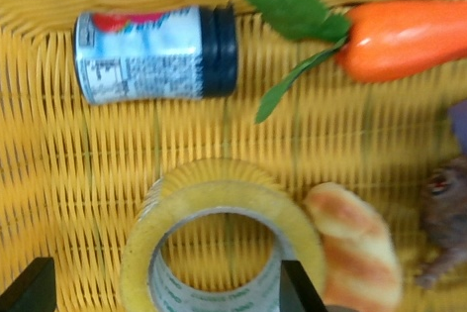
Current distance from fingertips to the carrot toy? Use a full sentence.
The straight-line distance between the gripper tips and the carrot toy is 6.0 inches.
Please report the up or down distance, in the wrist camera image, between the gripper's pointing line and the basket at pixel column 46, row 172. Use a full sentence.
Aligning the fingers with the basket, as seen in the wrist camera, takes a vertical move of 0.9 inches up.
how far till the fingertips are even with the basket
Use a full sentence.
Along the gripper's pointing direction, the basket lies ahead of the fingertips by 3.3 inches.
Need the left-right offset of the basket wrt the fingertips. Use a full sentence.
The sideways correction needed to align the end effector with the basket is 3.3 inches left.
